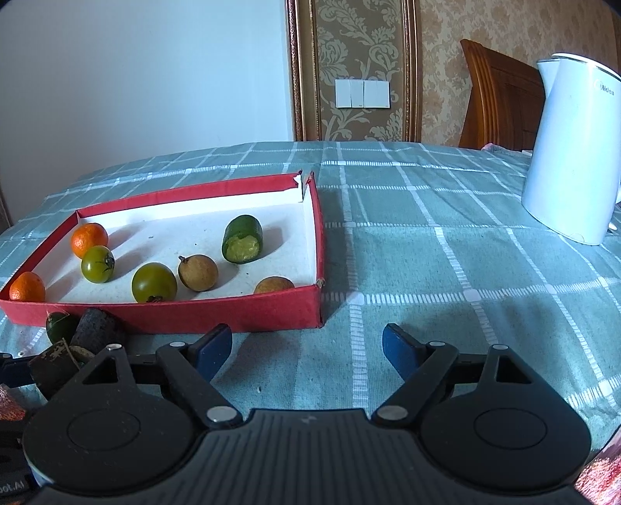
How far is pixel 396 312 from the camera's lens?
18.6 cm

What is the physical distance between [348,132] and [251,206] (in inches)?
24.63

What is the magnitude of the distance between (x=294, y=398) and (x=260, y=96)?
0.877 m

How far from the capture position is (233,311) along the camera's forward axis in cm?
16.1

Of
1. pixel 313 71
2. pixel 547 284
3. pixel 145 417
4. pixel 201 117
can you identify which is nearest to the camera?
pixel 145 417

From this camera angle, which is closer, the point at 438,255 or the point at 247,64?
the point at 438,255

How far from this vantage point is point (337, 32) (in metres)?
0.639

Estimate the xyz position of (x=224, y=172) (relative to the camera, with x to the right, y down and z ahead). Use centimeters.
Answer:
(-13.8, -14.4, 45.4)

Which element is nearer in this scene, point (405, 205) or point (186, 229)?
point (186, 229)

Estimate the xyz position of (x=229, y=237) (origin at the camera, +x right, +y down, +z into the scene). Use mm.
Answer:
(-62, -17, 223)

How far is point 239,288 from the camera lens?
8.34 inches

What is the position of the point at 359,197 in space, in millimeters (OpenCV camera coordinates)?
(62, -73, 338)

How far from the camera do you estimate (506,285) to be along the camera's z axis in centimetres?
19.7

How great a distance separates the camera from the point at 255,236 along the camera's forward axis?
226 millimetres

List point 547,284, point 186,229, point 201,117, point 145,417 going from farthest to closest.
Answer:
point 201,117
point 186,229
point 547,284
point 145,417

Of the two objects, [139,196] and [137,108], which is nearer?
[139,196]

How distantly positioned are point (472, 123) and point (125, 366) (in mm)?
1127

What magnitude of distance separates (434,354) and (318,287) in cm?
8.5

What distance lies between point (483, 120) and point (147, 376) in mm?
1084

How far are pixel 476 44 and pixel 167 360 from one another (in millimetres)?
1222

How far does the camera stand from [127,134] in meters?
0.757

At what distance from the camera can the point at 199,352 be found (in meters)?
0.099

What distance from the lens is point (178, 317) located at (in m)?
0.161
